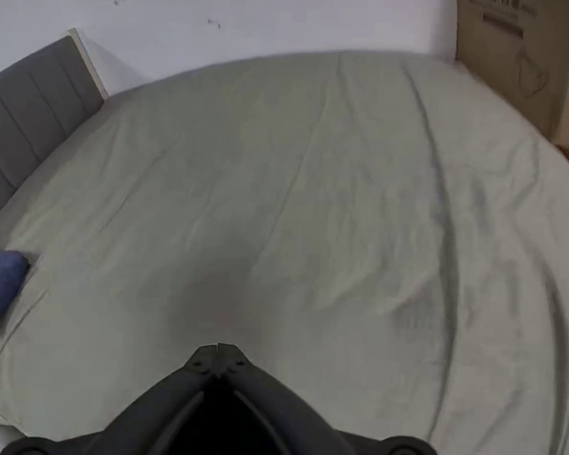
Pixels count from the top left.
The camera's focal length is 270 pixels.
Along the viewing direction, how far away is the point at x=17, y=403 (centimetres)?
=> roughly 16.5 cm
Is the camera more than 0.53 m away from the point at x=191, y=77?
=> yes
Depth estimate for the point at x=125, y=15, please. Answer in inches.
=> roughly 28.3 in
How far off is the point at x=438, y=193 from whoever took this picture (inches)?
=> roughly 13.6 in
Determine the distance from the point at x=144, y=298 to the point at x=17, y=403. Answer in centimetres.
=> roughly 23.2 cm
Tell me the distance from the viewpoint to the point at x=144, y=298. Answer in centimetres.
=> roughly 27.4 cm
